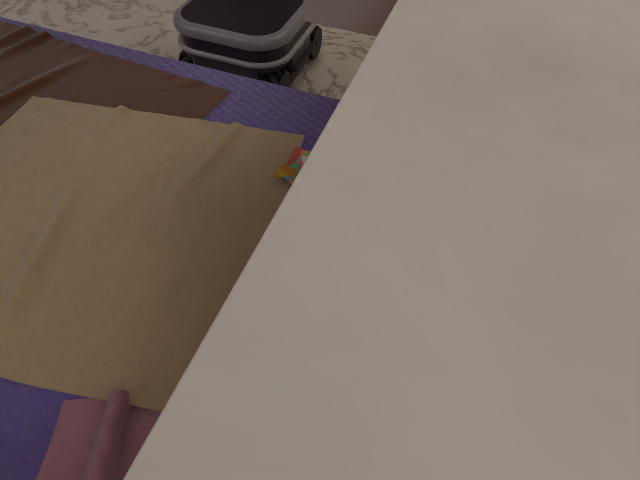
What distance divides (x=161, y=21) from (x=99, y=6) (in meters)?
0.326

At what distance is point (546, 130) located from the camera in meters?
0.257

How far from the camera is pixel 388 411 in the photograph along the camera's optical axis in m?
0.156

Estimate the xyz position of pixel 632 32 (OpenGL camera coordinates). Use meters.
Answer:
(0.255, 0.170, -0.334)

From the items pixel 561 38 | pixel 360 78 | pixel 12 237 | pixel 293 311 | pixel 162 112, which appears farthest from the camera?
pixel 162 112

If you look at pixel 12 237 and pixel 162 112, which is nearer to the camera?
pixel 12 237

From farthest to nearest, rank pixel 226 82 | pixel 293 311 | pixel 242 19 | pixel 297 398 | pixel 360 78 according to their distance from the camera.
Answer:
pixel 242 19 → pixel 226 82 → pixel 360 78 → pixel 293 311 → pixel 297 398

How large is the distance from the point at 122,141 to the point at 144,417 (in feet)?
2.009

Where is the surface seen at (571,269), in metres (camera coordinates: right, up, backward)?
(0.120, -0.014, -0.196)

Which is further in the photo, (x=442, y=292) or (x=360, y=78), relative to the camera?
(x=360, y=78)

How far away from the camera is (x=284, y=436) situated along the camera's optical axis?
14.9cm

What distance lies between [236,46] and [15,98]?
1.975 ft

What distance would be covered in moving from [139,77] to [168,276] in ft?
2.084

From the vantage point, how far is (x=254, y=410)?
0.155 m

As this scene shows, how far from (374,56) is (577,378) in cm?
24.5

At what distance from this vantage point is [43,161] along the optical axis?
0.875 meters

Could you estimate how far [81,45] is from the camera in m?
1.153

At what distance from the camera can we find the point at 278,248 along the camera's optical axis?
199 millimetres

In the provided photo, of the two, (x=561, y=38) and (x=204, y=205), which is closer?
(x=561, y=38)

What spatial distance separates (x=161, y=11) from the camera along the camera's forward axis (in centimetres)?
181.5

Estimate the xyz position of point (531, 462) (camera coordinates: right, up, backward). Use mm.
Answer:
(76, -80, -146)

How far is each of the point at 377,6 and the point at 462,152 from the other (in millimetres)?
417

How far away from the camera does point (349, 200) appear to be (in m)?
0.218
